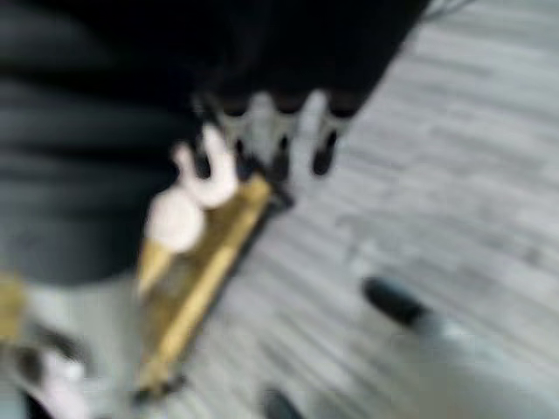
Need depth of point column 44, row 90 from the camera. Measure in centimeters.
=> The depth is 7.3cm.
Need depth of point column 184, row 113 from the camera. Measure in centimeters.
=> The depth is 7.0cm.
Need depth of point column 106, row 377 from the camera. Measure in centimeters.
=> The depth is 25.1cm.
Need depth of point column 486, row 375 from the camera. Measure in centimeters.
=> The depth is 16.8cm.
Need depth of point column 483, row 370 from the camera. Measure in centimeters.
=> The depth is 17.2cm.
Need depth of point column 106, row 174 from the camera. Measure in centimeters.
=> The depth is 9.5cm.
